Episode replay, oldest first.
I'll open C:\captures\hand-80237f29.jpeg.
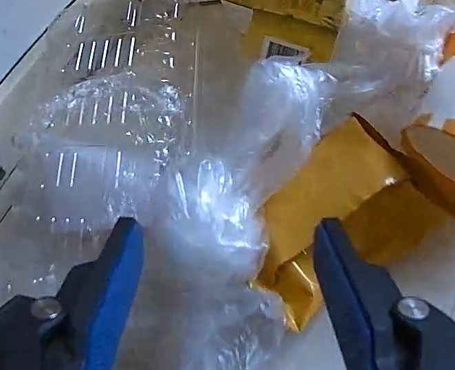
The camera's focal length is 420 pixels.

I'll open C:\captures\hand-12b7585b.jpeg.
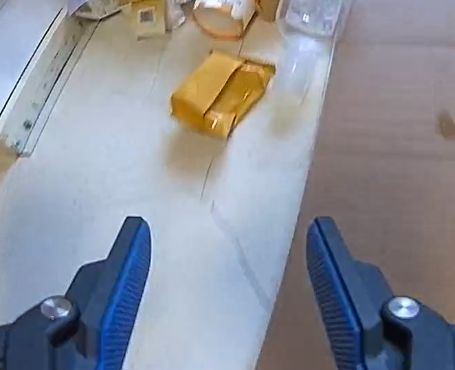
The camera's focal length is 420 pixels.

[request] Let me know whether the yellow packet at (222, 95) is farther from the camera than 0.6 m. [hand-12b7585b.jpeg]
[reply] No.
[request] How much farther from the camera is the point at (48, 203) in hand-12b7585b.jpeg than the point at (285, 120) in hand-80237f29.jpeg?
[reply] 0.242 m.
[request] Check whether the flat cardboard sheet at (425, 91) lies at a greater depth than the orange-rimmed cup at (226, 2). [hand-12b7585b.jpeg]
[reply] No.
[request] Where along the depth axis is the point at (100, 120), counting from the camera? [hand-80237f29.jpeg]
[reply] Approx. 0.186 m.
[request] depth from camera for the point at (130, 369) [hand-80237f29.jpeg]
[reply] Approx. 0.180 m.
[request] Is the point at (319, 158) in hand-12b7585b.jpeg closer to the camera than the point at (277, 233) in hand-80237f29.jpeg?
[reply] No.
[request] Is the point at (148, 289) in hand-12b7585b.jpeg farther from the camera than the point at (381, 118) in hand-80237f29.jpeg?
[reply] Yes.
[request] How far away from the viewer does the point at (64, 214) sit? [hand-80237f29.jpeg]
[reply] Approx. 0.189 m.
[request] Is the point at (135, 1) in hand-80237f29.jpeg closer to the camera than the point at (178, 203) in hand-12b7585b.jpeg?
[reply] Yes.
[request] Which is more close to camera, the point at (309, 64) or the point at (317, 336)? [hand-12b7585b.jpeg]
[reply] The point at (317, 336).
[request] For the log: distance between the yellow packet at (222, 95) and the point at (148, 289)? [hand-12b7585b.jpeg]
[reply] Approx. 0.160 m.
